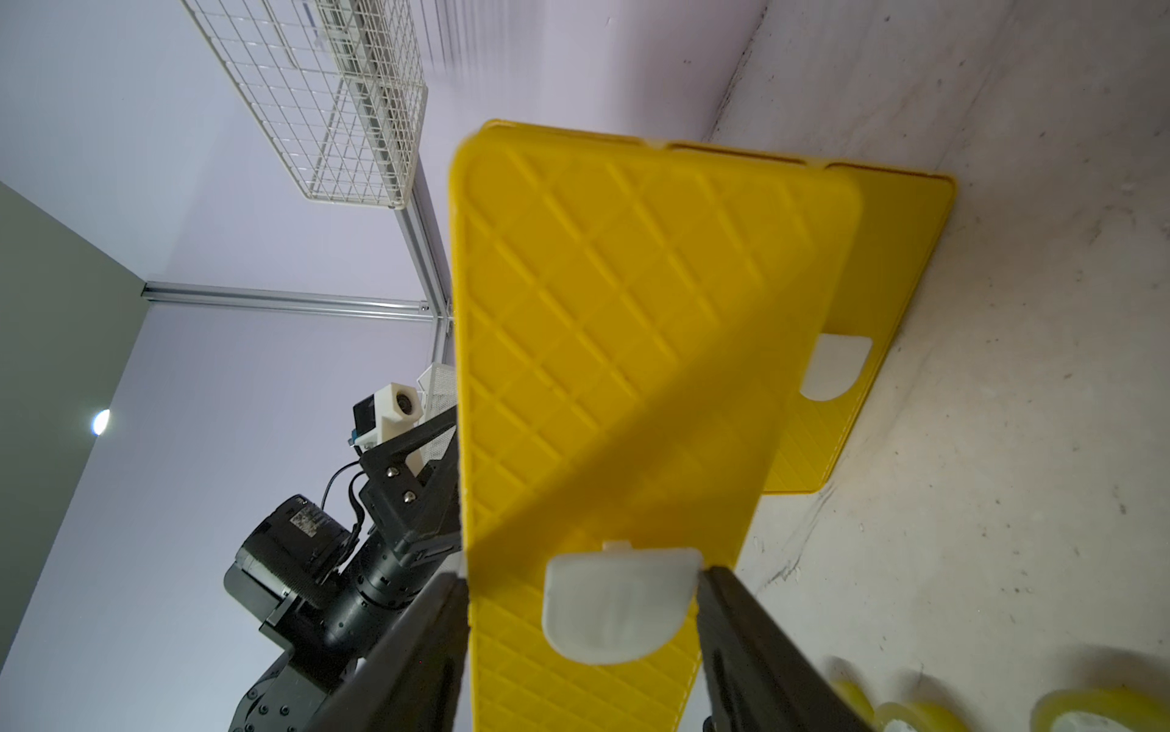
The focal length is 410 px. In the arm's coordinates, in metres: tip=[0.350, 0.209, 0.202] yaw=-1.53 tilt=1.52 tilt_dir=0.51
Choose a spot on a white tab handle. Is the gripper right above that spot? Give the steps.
White tab handle: pixel (624, 606)
Spot straight below the gripper: (580, 591)
Error right in the picture ≈ 0.003 m
Error up in the picture ≈ -0.003 m
Picture right, in the arm's axes = (cos(yaw), sin(yaw)) = (cos(-1.53), sin(-1.53)) = (0.041, -0.999)
Picture up, in the arm's axes = (-sin(yaw), cos(yaw)) = (0.999, 0.041)
Move = error right × picture right + error up × picture up = 0.003 × (0.041, -0.999) + (-0.003) × (0.999, 0.041) = (-0.003, -0.003) m
Goal = tip + move = (0.350, 0.209) + (-0.003, -0.003) = (0.347, 0.206) m
Length of the move = √((-0.003)² + (-0.003)²) = 0.004 m
Lined up (within 0.02 m)? 0.004 < 0.02, so yes
